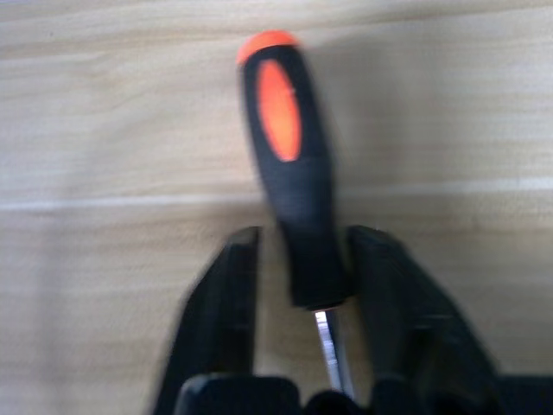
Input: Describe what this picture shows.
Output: A black and orange screwdriver lies on a light wood-grain surface, with dark gripper jaws on either side of it.
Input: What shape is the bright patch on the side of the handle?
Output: A long oval
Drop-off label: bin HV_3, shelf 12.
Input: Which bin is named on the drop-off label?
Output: HV_3
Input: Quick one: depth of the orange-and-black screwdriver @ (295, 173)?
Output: It's roughly 10.2 centimeters from the lens.
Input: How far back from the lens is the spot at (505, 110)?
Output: Estimated at 11.9 centimeters.
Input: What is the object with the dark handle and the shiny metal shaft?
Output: It is a screwdriver.
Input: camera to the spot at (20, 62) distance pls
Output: Roughly 15.1 centimeters.
